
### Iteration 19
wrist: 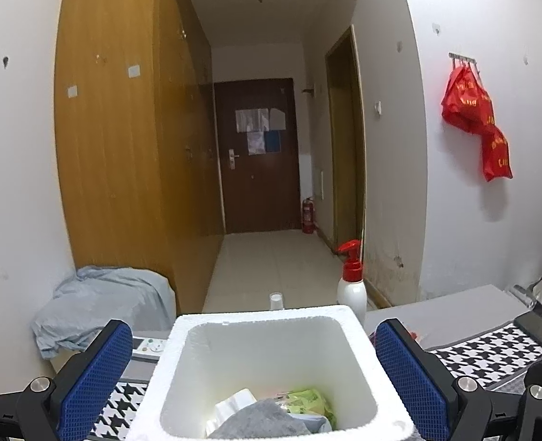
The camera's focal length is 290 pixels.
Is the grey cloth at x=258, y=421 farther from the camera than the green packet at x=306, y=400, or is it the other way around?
the green packet
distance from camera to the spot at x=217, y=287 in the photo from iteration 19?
2.39 metres

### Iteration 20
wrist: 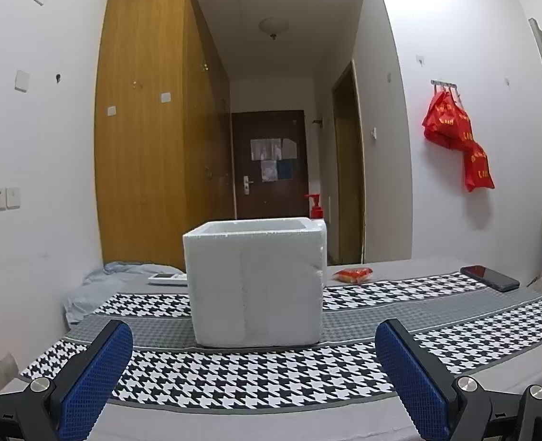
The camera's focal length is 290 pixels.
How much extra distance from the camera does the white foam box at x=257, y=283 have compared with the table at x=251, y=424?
0.14 metres
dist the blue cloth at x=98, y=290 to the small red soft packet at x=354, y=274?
1.24 metres
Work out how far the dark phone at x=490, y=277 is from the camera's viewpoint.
0.52 metres
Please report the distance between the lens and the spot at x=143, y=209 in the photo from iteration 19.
1.31 metres
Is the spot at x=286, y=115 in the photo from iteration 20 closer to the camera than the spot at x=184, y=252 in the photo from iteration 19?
no
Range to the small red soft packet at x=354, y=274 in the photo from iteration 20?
0.63 metres
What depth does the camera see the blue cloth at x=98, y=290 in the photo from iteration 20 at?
1.25 metres
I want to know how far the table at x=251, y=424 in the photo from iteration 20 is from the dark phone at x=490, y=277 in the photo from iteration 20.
0.60 metres
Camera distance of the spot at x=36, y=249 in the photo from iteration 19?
1.02 metres
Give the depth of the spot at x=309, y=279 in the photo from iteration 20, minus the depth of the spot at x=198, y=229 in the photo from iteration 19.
-1.79 metres
